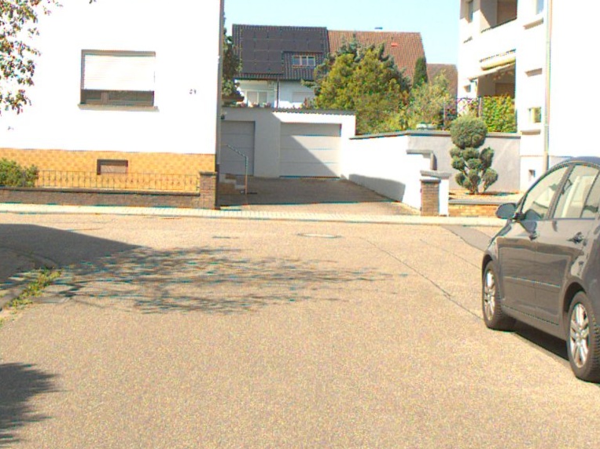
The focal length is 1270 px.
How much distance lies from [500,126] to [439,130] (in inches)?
70.0

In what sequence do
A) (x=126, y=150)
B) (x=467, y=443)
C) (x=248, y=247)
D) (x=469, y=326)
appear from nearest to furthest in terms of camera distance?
1. (x=467, y=443)
2. (x=469, y=326)
3. (x=248, y=247)
4. (x=126, y=150)

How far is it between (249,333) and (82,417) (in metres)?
3.56

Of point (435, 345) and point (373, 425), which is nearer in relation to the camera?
point (373, 425)

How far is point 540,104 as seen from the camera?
3346cm

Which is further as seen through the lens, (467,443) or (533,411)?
(533,411)

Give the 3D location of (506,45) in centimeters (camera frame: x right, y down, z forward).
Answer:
(605, -501, 3734)

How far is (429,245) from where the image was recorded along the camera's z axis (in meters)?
21.0

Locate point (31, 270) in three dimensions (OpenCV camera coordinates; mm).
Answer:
(-3294, 543, 15477)

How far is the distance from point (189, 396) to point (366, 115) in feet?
140

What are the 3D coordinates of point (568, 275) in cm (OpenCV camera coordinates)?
(202, 37, 977)

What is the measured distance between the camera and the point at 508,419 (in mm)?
7653

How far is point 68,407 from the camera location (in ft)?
25.2

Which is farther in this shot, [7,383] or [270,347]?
[270,347]

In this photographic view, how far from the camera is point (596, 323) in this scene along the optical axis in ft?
29.9

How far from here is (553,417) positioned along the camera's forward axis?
7.87 m

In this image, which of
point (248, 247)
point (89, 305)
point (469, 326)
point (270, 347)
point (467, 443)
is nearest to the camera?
point (467, 443)

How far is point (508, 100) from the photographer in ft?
118

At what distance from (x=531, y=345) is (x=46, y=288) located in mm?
5847

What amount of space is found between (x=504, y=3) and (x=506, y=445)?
1403 inches

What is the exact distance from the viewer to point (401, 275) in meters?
16.3

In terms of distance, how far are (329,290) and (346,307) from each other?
1430mm

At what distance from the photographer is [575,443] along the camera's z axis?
699 cm
